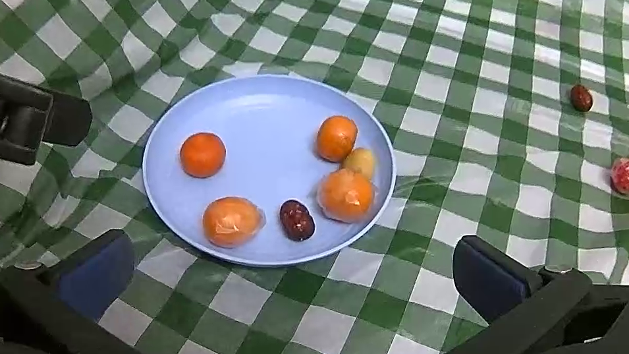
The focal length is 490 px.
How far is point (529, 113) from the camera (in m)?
0.47
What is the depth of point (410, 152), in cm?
43.1
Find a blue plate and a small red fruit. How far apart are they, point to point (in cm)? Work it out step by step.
Blue plate: at (267, 121), depth ~ 44.5 cm
Small red fruit: at (626, 175), depth ~ 38.2 cm
Difference across the image ~ 33.7 cm
Depth difference = 44.5 - 38.2 = 6.3 cm
Total distance = sqrt(difference across the image**2 + depth difference**2) = sqrt(33.7**2 + 6.3**2) = 34.3 cm
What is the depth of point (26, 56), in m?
0.35
